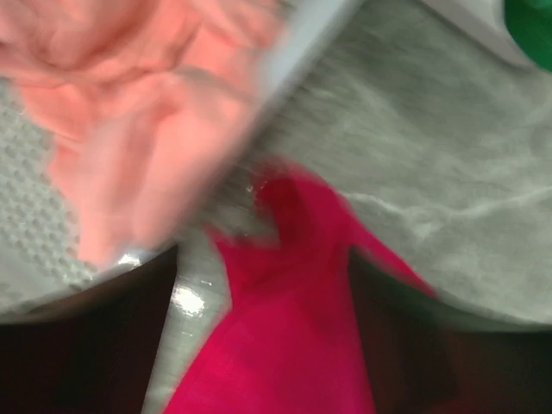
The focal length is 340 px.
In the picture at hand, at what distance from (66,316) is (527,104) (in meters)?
0.298

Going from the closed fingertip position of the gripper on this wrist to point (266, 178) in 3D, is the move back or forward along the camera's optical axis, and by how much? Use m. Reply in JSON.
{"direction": "forward", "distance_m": 0.091}

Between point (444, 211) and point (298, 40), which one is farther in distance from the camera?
point (444, 211)

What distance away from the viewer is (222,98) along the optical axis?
0.380ft

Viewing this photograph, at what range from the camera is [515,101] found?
9.43 inches

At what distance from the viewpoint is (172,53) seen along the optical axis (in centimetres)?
20.2

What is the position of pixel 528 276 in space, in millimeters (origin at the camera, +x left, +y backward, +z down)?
(-185, -243, 49)

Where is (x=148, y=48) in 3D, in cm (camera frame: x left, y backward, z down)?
(7.5, -19.9, -9.5)

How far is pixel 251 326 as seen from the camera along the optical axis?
234mm

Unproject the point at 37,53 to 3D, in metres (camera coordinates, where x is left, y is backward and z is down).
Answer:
(0.119, -0.168, -0.079)

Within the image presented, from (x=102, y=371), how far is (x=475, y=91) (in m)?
0.274

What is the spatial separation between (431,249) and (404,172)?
0.193ft

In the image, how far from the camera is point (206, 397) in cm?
23.8

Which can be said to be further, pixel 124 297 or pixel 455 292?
pixel 455 292

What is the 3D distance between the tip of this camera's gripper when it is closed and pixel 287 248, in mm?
86

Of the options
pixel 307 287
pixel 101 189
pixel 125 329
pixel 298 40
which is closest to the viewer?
pixel 125 329

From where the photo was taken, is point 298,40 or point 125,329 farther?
point 298,40

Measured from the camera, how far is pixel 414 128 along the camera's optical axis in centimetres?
24.0

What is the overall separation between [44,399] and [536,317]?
0.300 metres

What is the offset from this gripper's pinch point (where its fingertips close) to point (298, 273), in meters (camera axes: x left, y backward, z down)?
(-0.022, -0.083, 0.027)

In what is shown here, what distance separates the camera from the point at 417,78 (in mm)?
239

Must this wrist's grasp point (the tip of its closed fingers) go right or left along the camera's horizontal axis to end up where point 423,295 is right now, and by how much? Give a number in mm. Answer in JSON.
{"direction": "right", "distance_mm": 47}

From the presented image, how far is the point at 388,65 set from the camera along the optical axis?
0.238 metres

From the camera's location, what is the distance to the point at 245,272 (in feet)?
0.766

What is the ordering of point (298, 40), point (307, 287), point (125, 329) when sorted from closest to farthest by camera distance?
point (125, 329) → point (298, 40) → point (307, 287)

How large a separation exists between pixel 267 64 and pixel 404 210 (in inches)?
6.16

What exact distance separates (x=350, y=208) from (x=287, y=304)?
0.081 meters
